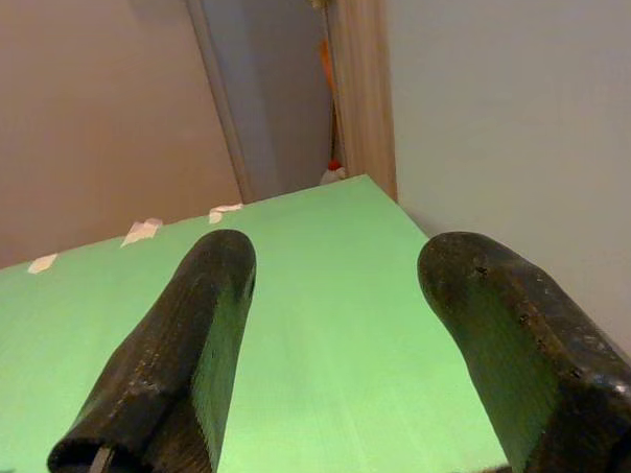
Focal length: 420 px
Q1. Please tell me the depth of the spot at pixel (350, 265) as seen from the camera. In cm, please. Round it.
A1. Roughly 44 cm.

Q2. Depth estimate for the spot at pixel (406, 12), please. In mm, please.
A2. About 408 mm from the camera.

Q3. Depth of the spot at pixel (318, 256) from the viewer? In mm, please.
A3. Close to 472 mm.

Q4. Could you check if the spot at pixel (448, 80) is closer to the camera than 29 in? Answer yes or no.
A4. yes

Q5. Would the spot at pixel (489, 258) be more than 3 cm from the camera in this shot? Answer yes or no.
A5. yes

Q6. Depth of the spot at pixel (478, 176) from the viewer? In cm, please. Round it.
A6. 38 cm or so.

